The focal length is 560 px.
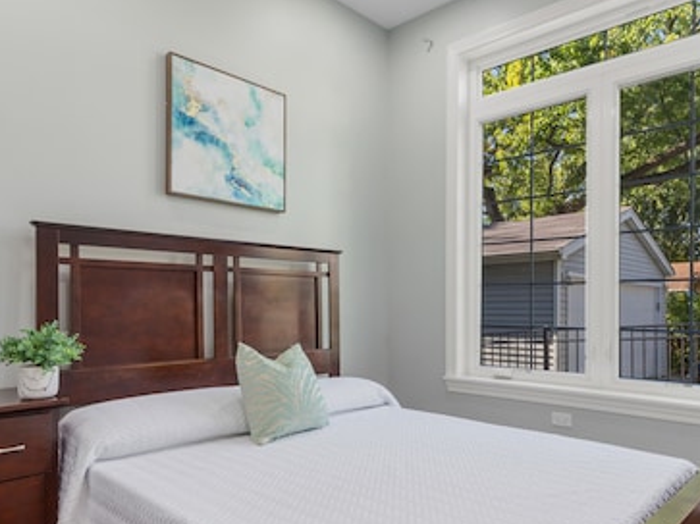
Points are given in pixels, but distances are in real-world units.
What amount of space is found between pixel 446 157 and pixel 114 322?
2353 mm

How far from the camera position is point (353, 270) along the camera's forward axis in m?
3.98

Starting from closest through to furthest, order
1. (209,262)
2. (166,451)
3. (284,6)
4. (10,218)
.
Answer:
(166,451), (10,218), (209,262), (284,6)

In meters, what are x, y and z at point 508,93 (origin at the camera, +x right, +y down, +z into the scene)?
(1.05, -1.09, 3.69)

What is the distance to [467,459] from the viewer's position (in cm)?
197

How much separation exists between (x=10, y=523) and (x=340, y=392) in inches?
56.8

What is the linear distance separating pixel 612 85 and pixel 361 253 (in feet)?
6.24

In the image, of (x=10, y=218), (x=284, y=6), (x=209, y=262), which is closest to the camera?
(x=10, y=218)

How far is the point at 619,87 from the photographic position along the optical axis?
317 cm

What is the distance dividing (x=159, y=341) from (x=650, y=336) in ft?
8.65

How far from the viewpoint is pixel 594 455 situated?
1965 millimetres

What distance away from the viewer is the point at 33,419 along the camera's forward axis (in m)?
2.17

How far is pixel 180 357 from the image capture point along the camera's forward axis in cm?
295

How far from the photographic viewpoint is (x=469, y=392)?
3671 millimetres

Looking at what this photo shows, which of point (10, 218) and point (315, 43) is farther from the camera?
point (315, 43)

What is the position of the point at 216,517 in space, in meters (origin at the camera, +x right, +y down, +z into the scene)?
(-0.36, 0.71, 1.52)

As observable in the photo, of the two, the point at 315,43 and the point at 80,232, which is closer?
the point at 80,232

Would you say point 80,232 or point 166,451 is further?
point 80,232

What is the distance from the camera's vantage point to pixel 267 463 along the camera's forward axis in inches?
78.7

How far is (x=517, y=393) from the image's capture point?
342 centimetres

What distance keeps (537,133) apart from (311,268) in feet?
5.52

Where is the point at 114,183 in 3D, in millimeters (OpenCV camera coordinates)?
(-1138, -367, 2915)

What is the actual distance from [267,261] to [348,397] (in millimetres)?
1051
